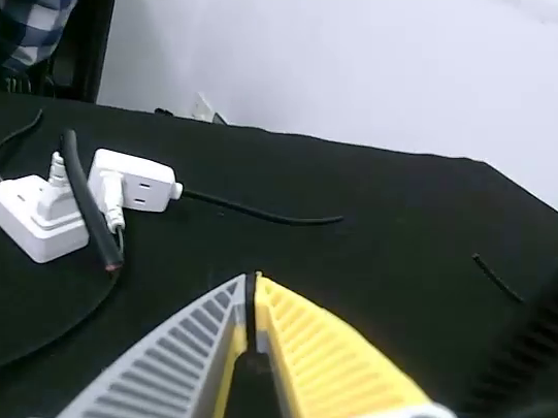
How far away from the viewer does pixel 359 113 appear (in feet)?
3.31

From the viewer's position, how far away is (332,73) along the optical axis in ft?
3.55

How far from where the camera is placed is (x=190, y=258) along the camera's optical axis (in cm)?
27.9

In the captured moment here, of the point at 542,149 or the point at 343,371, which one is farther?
the point at 542,149

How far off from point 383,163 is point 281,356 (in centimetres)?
46.4

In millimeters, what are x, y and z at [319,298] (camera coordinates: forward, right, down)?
(290, 25, 56)

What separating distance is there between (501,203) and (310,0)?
2.563 feet

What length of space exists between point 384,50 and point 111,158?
0.79 meters

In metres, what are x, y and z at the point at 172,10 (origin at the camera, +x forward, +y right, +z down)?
(1.615, -0.368, -0.685)

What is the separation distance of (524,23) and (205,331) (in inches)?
30.44

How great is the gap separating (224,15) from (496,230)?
123.4 cm

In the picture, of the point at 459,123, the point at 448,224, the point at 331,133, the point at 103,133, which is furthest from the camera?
the point at 331,133

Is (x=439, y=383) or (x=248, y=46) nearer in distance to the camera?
(x=439, y=383)

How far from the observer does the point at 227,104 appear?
149.8 cm

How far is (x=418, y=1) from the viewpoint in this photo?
2.853 feet

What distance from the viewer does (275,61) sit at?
1.27m

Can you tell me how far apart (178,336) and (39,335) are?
129 millimetres

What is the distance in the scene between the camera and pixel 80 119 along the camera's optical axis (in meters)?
0.37

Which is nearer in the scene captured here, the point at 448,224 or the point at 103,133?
the point at 103,133

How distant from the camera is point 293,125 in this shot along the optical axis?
1.22 metres

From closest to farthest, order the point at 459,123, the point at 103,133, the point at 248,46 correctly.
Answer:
1. the point at 103,133
2. the point at 459,123
3. the point at 248,46

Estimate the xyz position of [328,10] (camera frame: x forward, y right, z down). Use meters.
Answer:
(1.088, 0.115, -0.462)

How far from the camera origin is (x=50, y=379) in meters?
0.19
